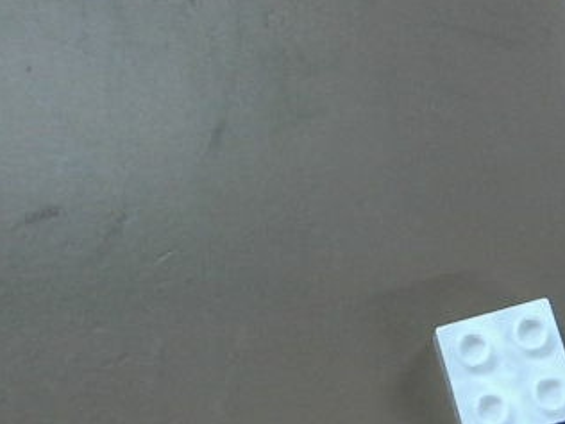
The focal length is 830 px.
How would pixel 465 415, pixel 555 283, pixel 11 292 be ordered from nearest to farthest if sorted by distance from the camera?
1. pixel 465 415
2. pixel 555 283
3. pixel 11 292

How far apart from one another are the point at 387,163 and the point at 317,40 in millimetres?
48

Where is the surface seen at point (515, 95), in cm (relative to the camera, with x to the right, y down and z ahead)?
(7.3, -3.7, 25.6)

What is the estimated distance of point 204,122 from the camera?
267 mm

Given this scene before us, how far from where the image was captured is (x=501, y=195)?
24.8cm

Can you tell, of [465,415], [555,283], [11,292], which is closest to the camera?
[465,415]

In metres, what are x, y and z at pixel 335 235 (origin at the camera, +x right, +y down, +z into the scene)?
(0.016, 0.007, 0.252)

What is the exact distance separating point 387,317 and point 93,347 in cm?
8.6

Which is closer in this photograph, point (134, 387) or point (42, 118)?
point (134, 387)

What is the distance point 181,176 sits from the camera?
263mm

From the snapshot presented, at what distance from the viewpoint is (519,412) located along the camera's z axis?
0.212 m

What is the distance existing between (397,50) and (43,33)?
11.7 centimetres

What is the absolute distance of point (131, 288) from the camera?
0.255 metres

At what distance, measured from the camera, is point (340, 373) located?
24.1 centimetres

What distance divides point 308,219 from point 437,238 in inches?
1.55

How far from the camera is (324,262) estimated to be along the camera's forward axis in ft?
0.820

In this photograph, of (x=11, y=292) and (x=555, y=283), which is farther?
(x=11, y=292)

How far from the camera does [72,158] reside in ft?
0.882

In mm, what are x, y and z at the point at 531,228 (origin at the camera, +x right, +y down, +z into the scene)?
(75, 5, 244)

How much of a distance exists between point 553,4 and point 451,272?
9.6cm

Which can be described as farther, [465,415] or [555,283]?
[555,283]

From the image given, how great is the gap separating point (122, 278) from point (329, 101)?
8.3 cm

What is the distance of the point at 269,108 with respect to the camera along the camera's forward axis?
265 millimetres
